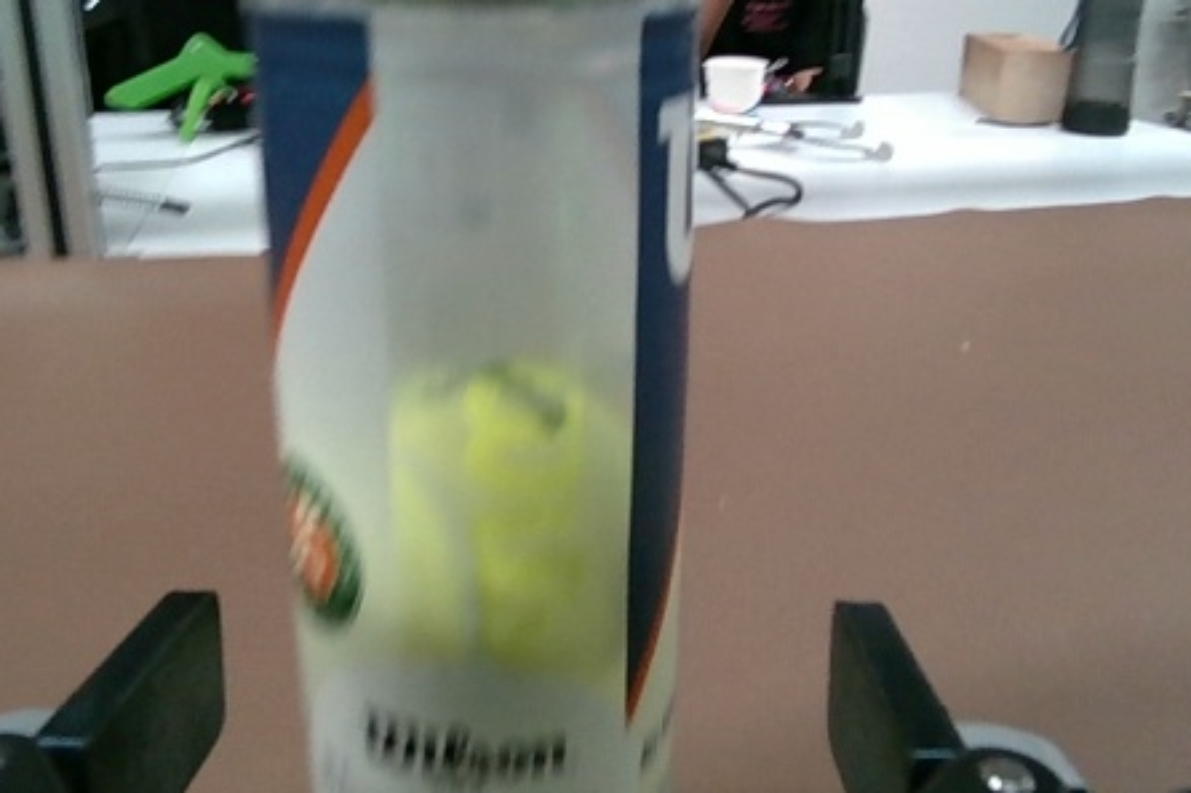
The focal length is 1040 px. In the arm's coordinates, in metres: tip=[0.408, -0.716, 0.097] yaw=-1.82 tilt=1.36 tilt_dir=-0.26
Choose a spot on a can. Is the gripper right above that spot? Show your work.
Can: pixel (482, 447)
Where the gripper would land: (527, 658)
Offset right in the image ≈ -0.007 m
Offset up in the image ≈ 0.002 m
Image right, in the arm's axes = (cos(yaw), sin(yaw)) = (cos(-1.82), sin(-1.82)) = (-0.247, -0.969)
Image up, in the arm's axes = (-sin(yaw), cos(yaw)) = (0.969, -0.247)
Move = offset right × image right + offset up × image up = -0.007 × (-0.247, -0.969) + 0.002 × (0.969, -0.247) = (0.004, 0.006) m
New position = tip + move = (0.408, -0.716) + (0.004, 0.006) = (0.412, -0.710) m
Length of the move = √(0.004² + 0.006²) = 0.007 m
Lined up (within 0.02 m)? 0.007 < 0.02, so yes
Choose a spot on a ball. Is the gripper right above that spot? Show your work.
Ball: pixel (492, 511)
Where the gripper would land: (527, 658)
Offset right in the image ≈ -0.006 m
Offset up in the image ≈ 0.003 m
Image right, in the arm's axes = (cos(yaw), sin(yaw)) = (cos(-1.82), sin(-1.82)) = (-0.247, -0.969)
Image up, in the arm's axes = (-sin(yaw), cos(yaw)) = (0.969, -0.247)
Move = offset right × image right + offset up × image up = -0.006 × (-0.247, -0.969) + 0.003 × (0.969, -0.247) = (0.004, 0.005) m
New position = tip + move = (0.408, -0.716) + (0.004, 0.005) = (0.412, -0.711) m
Length of the move = √(0.004² + 0.005²) = 0.006 m
Lined up (within 0.02 m)? 0.006 < 0.02, so yes
